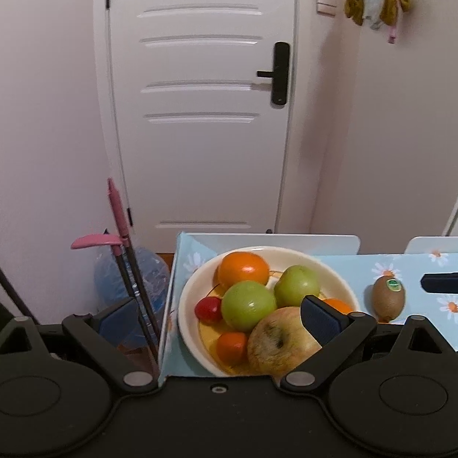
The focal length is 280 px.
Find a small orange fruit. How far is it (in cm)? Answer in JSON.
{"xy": [238, 267], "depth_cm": 29.9}
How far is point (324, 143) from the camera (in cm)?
114.0
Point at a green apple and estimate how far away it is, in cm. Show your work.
Pixel: (248, 302)
Endpoints: (225, 322), (265, 287)
Size in the image = √((265 - 225)² + (322 - 287)²) = 53 px
Actual size ≈ 5.1 cm
Distance from the camera = focal length × actual size / size in the image = 280 × 5.1 / 53 = 26.9 cm
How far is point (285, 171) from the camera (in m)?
1.232
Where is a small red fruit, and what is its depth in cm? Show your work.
Pixel: (207, 310)
Endpoints: (208, 296), (208, 324)
Size in the image = 324 - 296 = 28 px
Actual size ≈ 3.0 cm
Distance from the camera = focal length × actual size / size in the image = 280 × 3.0 / 28 = 30.0 cm
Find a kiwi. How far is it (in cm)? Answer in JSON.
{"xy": [388, 290], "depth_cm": 29.5}
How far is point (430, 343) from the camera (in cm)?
6.9
